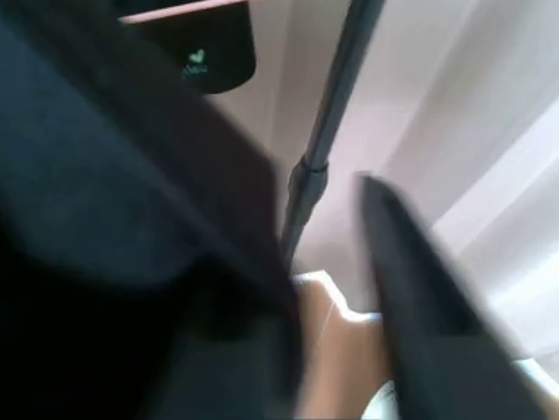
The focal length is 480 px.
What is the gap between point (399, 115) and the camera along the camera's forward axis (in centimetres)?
72.6

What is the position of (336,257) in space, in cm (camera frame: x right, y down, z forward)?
(14.7, 12.1, 120.0)

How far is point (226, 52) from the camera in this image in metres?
0.65

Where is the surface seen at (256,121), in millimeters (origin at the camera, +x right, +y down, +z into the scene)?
(-40, -160, 864)

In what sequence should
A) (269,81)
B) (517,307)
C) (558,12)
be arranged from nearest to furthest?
(558,12)
(269,81)
(517,307)

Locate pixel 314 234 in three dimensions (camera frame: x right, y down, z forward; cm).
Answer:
(8.3, 5.5, 107.8)

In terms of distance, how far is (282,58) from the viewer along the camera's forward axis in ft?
2.39

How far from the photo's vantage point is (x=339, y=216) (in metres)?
1.01

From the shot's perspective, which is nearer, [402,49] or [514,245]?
[402,49]

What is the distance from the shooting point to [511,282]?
0.84 metres

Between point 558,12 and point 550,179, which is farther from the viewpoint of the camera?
point 550,179

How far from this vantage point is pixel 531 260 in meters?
0.77

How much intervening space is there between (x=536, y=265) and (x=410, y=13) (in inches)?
18.42

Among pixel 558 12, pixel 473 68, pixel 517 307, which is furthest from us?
pixel 517 307

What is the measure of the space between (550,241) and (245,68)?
53.3 cm

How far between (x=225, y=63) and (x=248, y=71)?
0.04 m

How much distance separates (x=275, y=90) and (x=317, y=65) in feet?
0.49

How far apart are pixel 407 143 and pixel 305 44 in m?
0.24

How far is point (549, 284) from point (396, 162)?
0.35 meters

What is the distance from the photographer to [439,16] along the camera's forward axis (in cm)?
56.3

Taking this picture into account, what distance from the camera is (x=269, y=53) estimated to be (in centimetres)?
72.4

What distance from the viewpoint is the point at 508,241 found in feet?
2.64

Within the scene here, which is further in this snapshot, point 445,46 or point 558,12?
point 445,46
